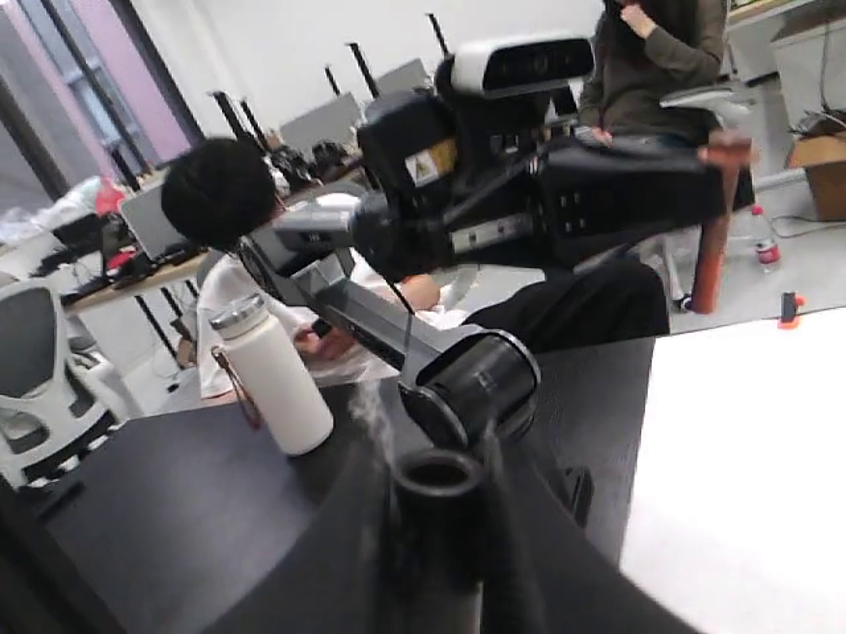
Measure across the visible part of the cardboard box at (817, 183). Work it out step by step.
Real size ≈ 28.8 cm
Endpoints: (817, 138), (817, 215)
Size in pixels = 215 - 138 = 77 px
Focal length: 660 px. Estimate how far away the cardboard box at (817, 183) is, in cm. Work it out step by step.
Distance = focal length * real size / size in pixels = 660 * 28.8 / 77 = 246.9 cm
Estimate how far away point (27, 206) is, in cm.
346.7
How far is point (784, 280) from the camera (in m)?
2.105
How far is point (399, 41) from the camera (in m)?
3.815
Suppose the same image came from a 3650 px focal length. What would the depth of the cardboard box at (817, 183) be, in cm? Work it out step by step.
Distance = focal length * real size / size in pixels = 3650 * 28.8 / 77 = 1365.2 cm
